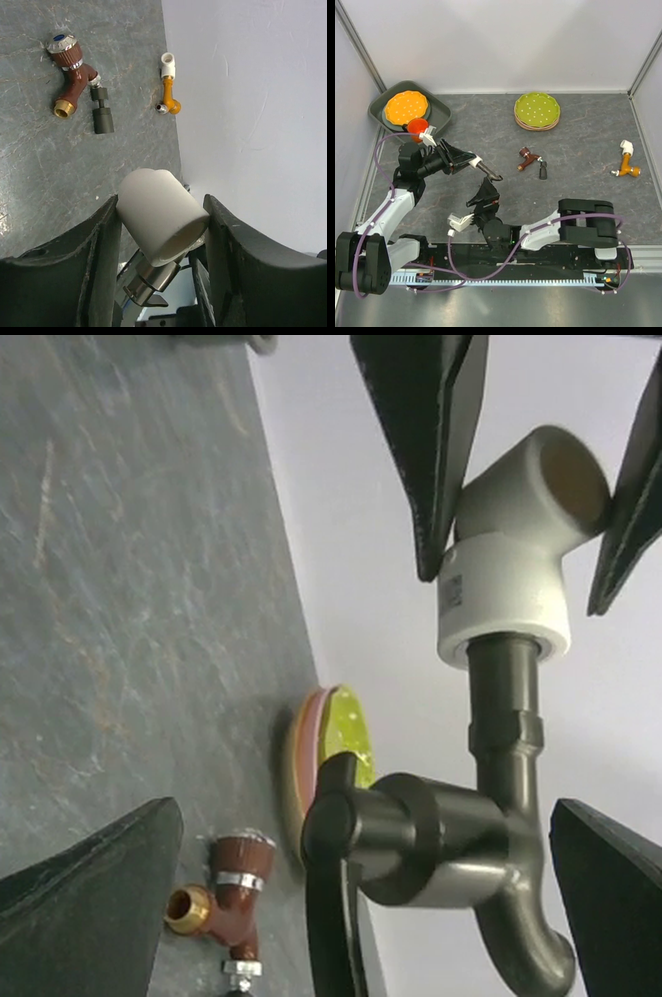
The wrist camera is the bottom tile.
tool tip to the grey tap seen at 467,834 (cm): 2.4
